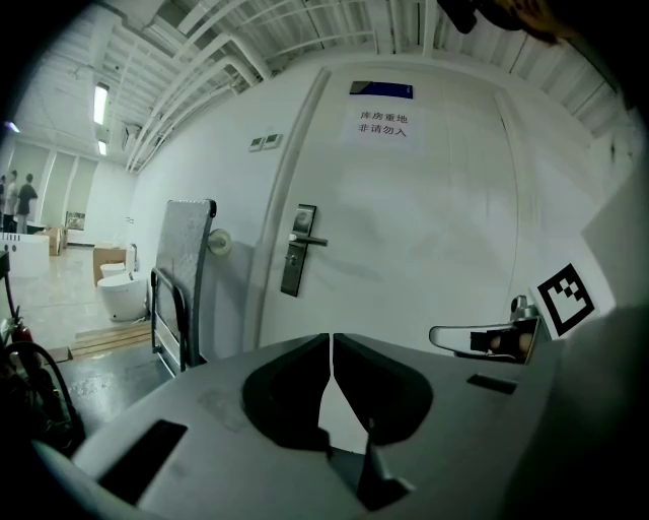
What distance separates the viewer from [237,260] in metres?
0.66

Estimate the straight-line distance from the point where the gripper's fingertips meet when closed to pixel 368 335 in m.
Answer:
0.42

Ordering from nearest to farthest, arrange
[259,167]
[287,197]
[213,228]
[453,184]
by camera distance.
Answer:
[453,184] → [287,197] → [259,167] → [213,228]

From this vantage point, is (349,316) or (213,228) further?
(213,228)

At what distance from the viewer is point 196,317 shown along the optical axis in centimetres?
50.9

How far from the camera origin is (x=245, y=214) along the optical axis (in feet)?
2.15

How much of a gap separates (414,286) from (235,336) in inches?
32.88

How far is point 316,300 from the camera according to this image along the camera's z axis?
1.683ft

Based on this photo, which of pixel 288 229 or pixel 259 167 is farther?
pixel 259 167

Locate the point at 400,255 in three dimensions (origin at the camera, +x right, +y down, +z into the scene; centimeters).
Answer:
(22.2, -1.3, 44.0)

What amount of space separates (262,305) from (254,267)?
0.16m

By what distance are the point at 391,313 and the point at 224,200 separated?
93.7 cm

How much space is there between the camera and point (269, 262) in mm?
581

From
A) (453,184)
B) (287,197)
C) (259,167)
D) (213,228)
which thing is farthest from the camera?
(213,228)

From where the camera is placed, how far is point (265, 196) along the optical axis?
62.0 cm

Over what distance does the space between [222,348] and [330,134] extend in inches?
47.41

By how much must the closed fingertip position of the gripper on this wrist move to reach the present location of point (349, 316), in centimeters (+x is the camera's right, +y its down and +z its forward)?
(6.5, 13.2, 37.0)

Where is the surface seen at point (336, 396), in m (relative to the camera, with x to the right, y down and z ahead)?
(0.036, 0.533, 0.478)

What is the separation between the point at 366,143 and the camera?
0.47 m

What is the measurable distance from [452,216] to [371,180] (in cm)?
28.7

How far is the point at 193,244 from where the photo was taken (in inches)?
20.10

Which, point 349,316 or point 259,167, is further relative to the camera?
point 259,167

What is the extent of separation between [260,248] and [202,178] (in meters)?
0.80

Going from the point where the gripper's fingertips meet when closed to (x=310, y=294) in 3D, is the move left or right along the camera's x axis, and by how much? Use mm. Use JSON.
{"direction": "left", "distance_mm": 64}

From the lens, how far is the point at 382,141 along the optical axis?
1.480ft

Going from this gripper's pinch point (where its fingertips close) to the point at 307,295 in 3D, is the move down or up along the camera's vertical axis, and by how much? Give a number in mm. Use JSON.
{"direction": "down", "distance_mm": 70}

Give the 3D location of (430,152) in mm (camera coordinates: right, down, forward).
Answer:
(357, -369, 406)
